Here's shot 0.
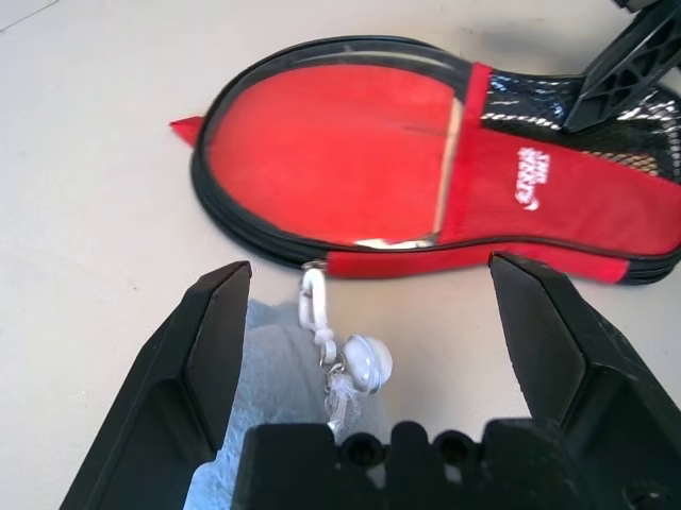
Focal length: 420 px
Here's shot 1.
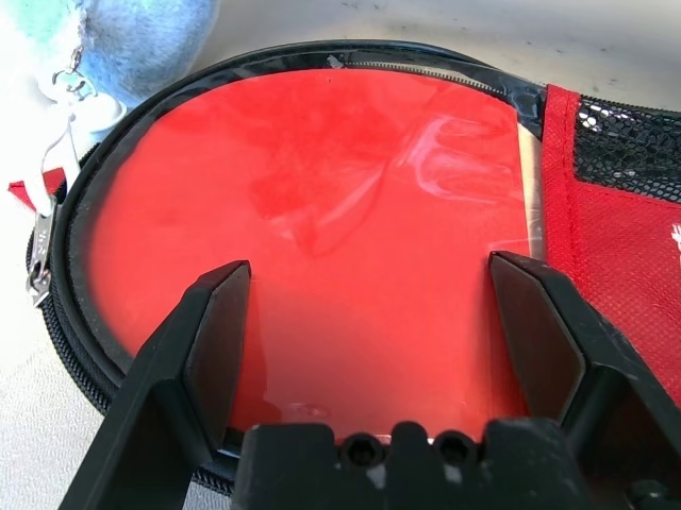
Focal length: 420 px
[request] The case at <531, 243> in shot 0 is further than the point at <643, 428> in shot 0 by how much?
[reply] 13.8 centimetres.
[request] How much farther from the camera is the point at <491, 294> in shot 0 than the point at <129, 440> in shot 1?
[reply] 14.9 centimetres.
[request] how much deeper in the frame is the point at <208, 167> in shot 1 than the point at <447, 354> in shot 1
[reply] 3.8 centimetres.
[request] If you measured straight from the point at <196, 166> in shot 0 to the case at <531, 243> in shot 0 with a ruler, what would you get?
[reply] 18.2 centimetres.
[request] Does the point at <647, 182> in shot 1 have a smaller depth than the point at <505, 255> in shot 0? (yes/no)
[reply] No.
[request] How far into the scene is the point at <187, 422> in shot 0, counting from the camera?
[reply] 8.2 centimetres.
